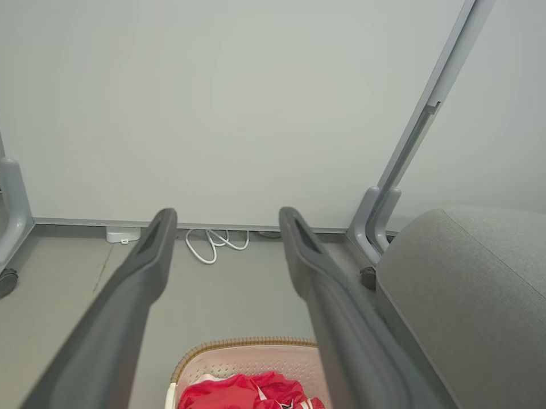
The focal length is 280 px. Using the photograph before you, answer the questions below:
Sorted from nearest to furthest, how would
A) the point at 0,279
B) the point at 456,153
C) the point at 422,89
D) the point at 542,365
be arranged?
the point at 542,365
the point at 0,279
the point at 422,89
the point at 456,153

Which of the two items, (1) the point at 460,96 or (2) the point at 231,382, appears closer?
(2) the point at 231,382

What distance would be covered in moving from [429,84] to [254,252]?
0.648 meters

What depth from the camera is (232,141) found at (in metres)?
0.670

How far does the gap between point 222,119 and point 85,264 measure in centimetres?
50.9

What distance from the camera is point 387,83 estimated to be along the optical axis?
0.695 meters

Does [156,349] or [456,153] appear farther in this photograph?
[456,153]

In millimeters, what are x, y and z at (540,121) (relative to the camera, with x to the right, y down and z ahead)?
(782, -243, 868)

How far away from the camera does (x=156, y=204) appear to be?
71.1 cm

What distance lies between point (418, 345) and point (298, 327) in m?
0.248

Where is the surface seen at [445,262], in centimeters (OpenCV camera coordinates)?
(31.6, 10.7, 55.1)

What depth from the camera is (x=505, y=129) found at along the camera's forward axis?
0.860 m

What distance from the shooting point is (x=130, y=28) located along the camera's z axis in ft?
1.585

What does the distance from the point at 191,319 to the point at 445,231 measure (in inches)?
22.05

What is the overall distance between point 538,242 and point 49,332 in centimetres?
92.3

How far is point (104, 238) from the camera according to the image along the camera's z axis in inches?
29.35

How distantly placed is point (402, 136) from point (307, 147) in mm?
269

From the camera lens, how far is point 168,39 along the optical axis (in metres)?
0.512

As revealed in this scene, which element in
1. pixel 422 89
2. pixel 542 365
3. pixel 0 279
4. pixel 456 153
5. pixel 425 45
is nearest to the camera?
pixel 542 365

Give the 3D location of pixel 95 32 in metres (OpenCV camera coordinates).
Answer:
(-0.333, -0.326, 0.469)

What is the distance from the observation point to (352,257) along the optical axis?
96.3 cm

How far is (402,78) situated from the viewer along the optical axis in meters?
0.700

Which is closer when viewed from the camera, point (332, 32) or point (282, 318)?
point (332, 32)
